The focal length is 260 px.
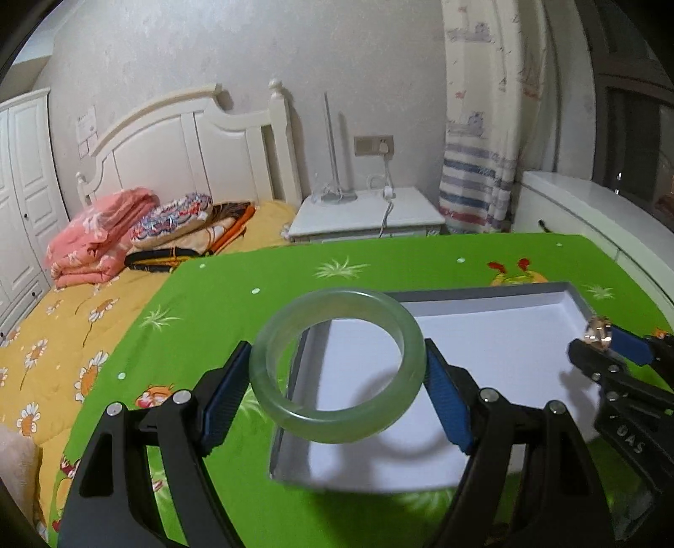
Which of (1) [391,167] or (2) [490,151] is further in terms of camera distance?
(1) [391,167]

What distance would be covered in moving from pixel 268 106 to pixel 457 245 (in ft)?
3.16

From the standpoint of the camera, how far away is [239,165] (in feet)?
3.44

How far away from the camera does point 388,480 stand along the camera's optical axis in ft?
0.41

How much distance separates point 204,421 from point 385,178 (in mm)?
1187

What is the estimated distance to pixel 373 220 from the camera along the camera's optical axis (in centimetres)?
82.1

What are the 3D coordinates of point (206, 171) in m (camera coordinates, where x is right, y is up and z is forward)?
(-0.620, 0.507, 1.062)

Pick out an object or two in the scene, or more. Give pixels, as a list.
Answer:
- jade bangle (337, 371)

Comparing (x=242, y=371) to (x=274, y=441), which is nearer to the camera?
(x=242, y=371)

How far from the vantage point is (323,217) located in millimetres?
906

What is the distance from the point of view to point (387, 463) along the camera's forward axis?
0.14 meters

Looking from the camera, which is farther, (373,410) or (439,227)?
(439,227)

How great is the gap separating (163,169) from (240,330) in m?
1.26

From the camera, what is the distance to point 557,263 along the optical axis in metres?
0.28

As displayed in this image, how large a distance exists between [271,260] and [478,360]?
306 millimetres

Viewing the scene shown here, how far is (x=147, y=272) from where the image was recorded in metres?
0.79

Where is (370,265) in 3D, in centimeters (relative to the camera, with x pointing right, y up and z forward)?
(4.5, 1.5, 33.7)

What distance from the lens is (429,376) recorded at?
0.09 metres
